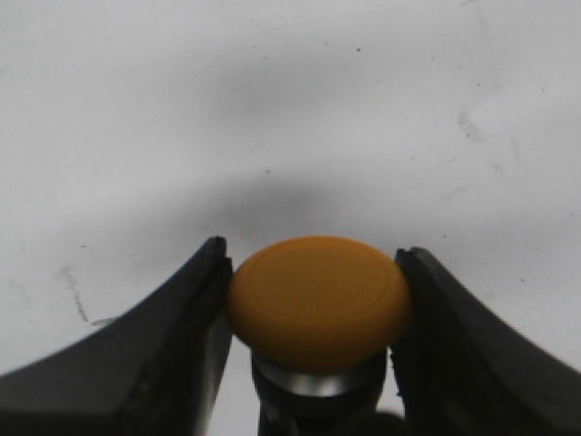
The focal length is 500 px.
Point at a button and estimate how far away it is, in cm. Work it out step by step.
Pixel: (318, 302)
Endpoints: (227, 304), (409, 304)
Size in pixels = 409 − 227 = 182 px
Real size ≈ 3.6 cm
Distance = focal length × real size ÷ size in pixels = 500 × 3.6 ÷ 182 = 9.9 cm
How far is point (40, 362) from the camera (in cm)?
6.9
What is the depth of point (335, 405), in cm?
9.4
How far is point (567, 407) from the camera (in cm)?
6.1
